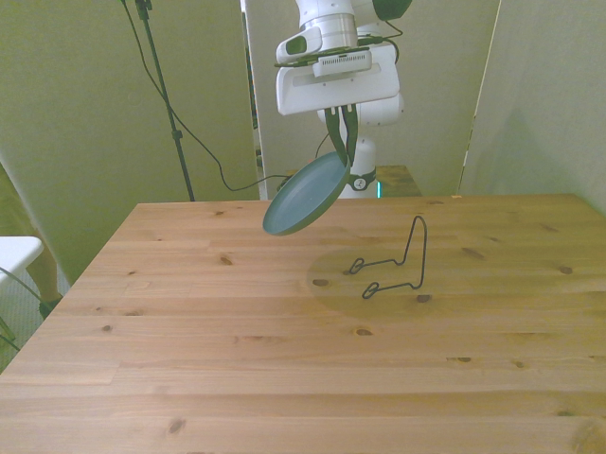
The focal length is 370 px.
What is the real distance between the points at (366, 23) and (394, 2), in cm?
6.1
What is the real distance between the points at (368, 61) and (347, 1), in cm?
9.0
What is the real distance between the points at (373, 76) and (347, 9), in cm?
10.2
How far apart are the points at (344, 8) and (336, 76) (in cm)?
9.3
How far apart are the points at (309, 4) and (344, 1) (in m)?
0.051
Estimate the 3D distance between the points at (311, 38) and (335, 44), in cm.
3.8
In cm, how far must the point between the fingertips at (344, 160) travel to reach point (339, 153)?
1.9
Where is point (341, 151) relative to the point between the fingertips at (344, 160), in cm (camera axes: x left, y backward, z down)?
0.6, 1.5, -1.1
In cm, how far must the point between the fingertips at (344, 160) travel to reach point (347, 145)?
2.8
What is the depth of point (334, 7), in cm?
53.7
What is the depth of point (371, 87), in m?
0.590
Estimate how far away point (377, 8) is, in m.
0.600
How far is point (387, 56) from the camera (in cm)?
58.2
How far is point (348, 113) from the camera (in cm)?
60.3
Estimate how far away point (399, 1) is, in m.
0.587
